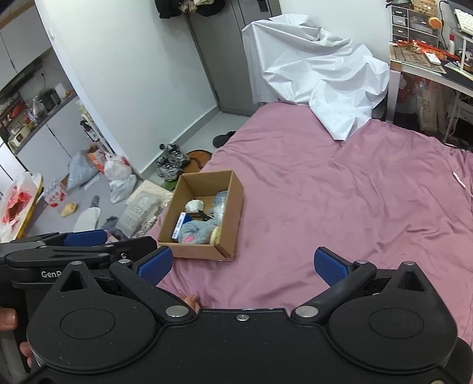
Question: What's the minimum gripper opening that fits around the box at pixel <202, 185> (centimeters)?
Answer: 17.9 cm.

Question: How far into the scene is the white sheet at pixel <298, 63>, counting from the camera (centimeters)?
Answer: 81.4 cm.

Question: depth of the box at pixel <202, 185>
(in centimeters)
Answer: 59.2 cm.

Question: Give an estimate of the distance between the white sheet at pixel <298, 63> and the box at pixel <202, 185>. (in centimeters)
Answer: 68.6 cm.

